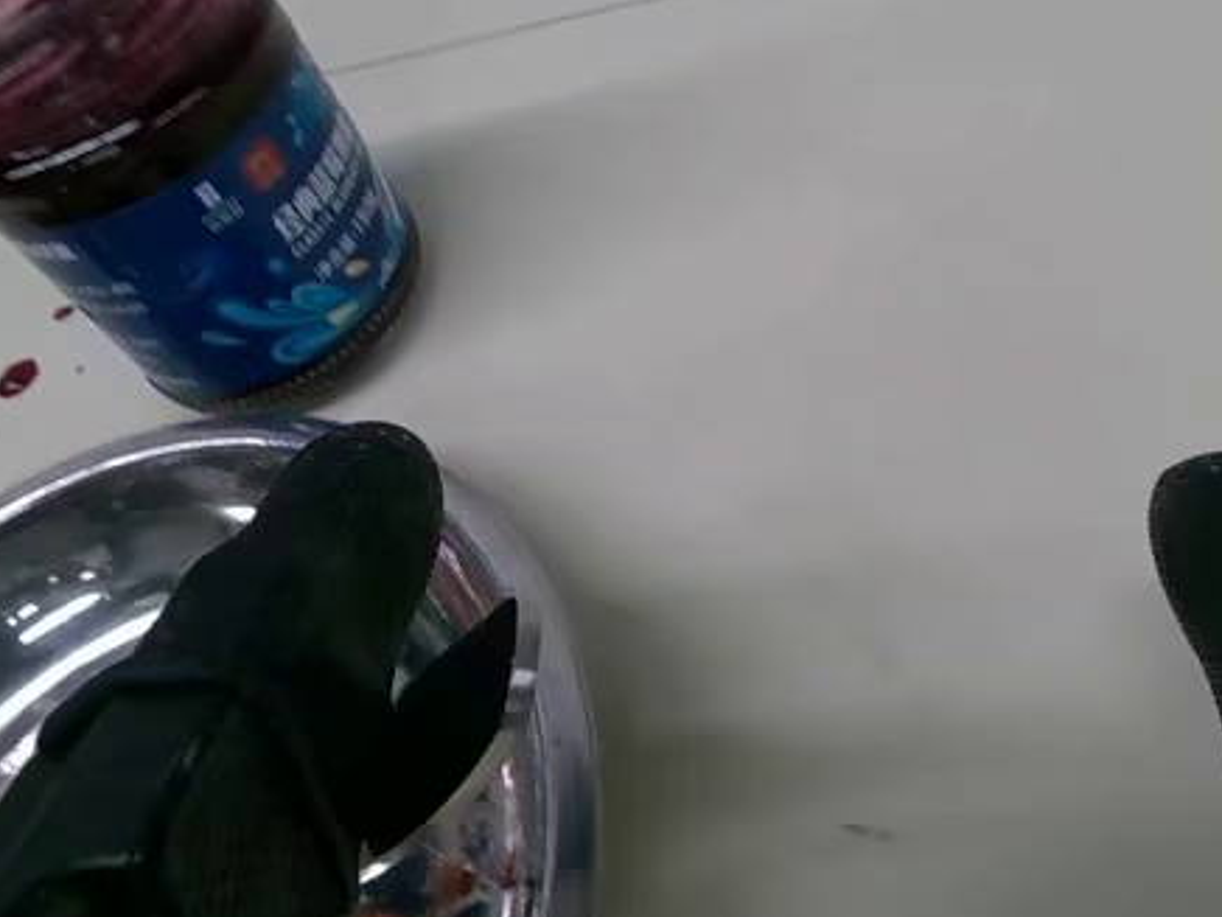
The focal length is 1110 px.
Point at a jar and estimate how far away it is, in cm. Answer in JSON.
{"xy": [107, 77], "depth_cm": 15.8}
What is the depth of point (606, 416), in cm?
18.3
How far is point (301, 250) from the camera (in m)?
0.186
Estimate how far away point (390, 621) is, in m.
0.089
